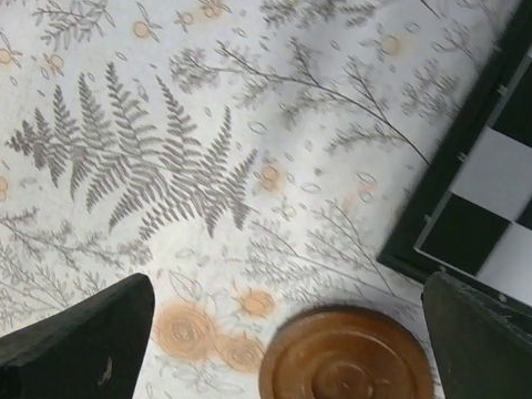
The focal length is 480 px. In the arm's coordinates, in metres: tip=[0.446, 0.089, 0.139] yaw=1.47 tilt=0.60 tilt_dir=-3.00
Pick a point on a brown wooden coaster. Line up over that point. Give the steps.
Brown wooden coaster: pixel (346, 377)
Spot straight below the gripper: (328, 188)
Error right in the picture ≈ 0.013 m
Error up in the picture ≈ -0.120 m
Picture right, in the arm's axes = (cos(yaw), sin(yaw)) = (cos(1.47), sin(1.47)) = (0.101, 0.995)
Picture up, in the arm's axes = (-sin(yaw), cos(yaw)) = (-0.995, 0.101)
Move = error right * picture right + error up * picture up = 0.013 * (0.101, 0.995) + (-0.120) * (-0.995, 0.101) = (0.121, 0.001) m
Target = tip + move = (0.446, 0.089) + (0.121, 0.001) = (0.567, 0.090) m
Length of the move = sqrt(0.121^2 + 0.001^2) = 0.121 m
Lined up before the move (within 0.02 m)? 0.121 >= 0.02, so no
